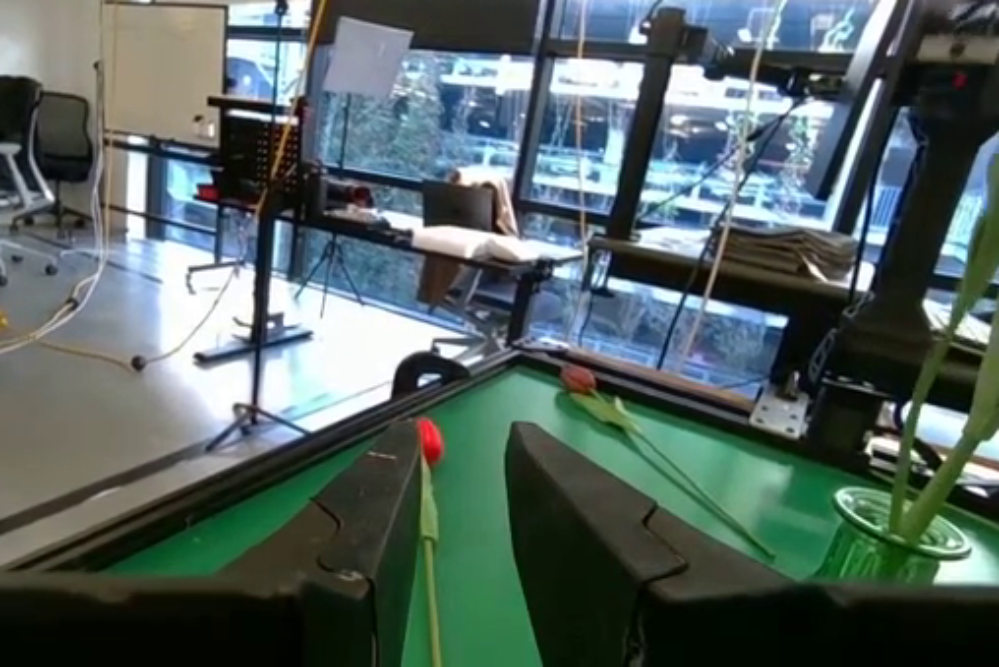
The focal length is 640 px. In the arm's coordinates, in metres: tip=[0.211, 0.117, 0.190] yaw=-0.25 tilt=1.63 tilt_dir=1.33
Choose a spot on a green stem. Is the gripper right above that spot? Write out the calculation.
Green stem: pixel (927, 504)
Going straight down, the gripper lands: below the picture
Gap right in the picture ~ 0.223 m
Gap up in the picture ~ 0.141 m
Picture right, in the arm's axes = (cos(yaw), sin(yaw)) = (cos(-0.25), sin(-0.25)) = (0.969, -0.247)
Picture up, in the arm's axes = (-sin(yaw), cos(yaw)) = (0.247, 0.969)
Move = gap right * picture right + gap up * picture up = 0.223 * (0.969, -0.247) + 0.141 * (0.247, 0.969) = (0.251, 0.082) m
New position = tip + move = (0.211, 0.117) + (0.251, 0.082) = (0.462, 0.199) m
Length of the move = sqrt(0.251**2 + 0.082**2) = 0.264 m
Lined up (within 0.02 m)? 0.264 >= 0.02, so no
